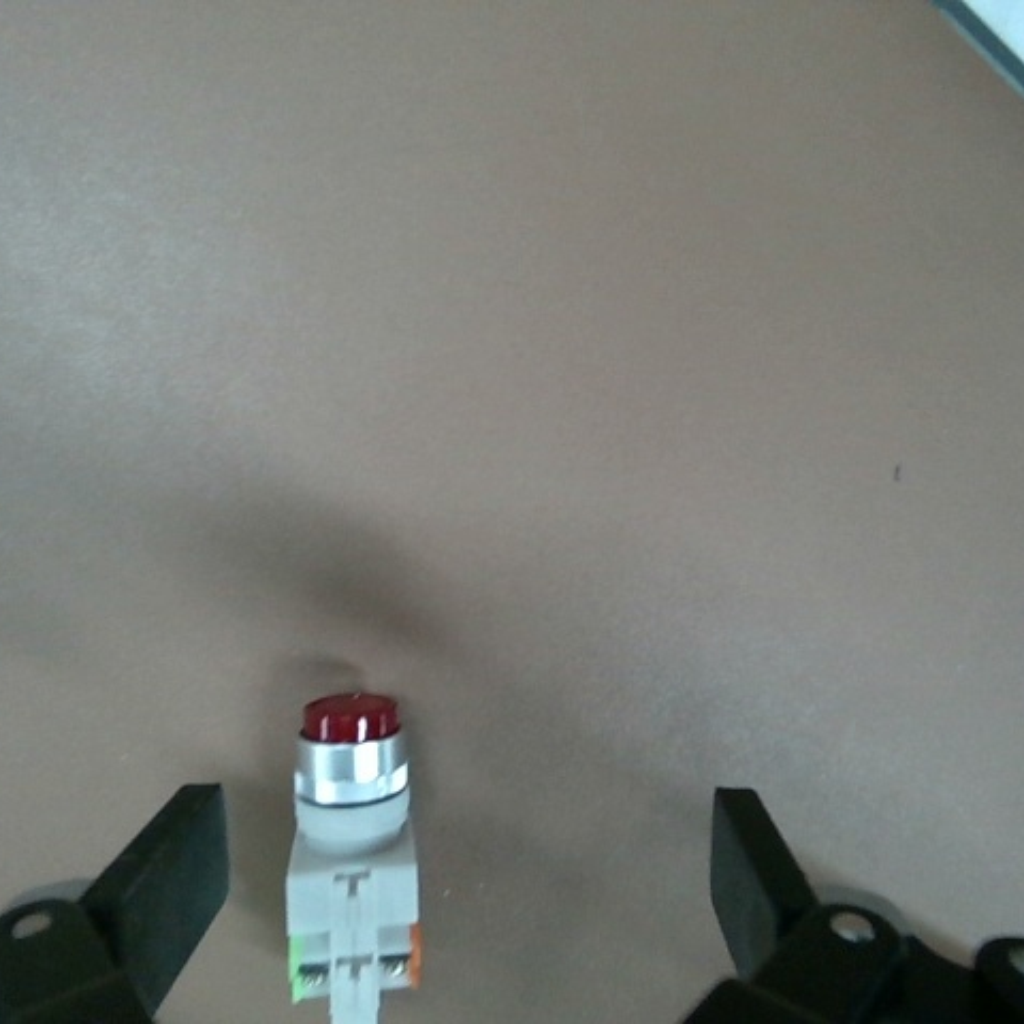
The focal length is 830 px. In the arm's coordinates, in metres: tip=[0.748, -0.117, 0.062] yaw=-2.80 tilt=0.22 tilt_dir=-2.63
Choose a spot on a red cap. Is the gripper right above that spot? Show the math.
Red cap: pixel (346, 715)
Spot straight below the gripper: (431, 735)
Error right in the image ≈ -0.022 m
Error up in the image ≈ 0.014 m
Image right, in the arm's axes = (cos(yaw), sin(yaw)) = (cos(-2.80), sin(-2.80)) = (-0.942, -0.335)
Image up, in the arm's axes = (-sin(yaw), cos(yaw)) = (0.335, -0.942)
Move = error right × image right + error up × image up = -0.022 × (-0.942, -0.335) + 0.014 × (0.335, -0.942) = (0.025, -0.006) m
New position = tip + move = (0.748, -0.117) + (0.025, -0.006) = (0.773, -0.123) m
Length of the move = √(0.025² + (-0.006)²) = 0.026 m
Lined up (within 0.02 m)? 0.026 ≥ 0.02, so no
